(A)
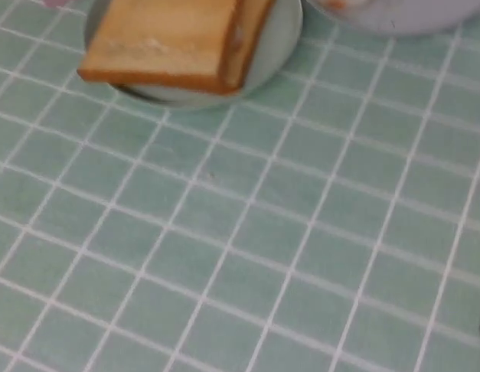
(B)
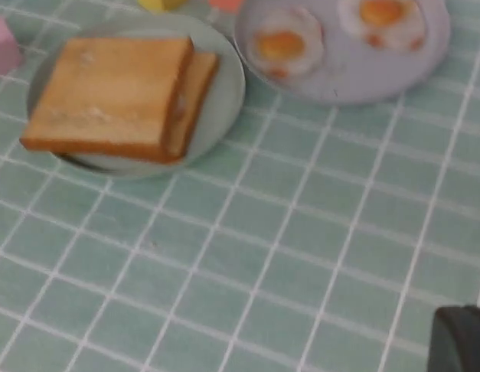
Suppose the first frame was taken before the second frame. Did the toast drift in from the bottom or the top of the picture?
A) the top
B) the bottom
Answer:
A)
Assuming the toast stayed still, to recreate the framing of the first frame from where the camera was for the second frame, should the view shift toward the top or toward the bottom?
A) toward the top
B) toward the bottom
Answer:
B)
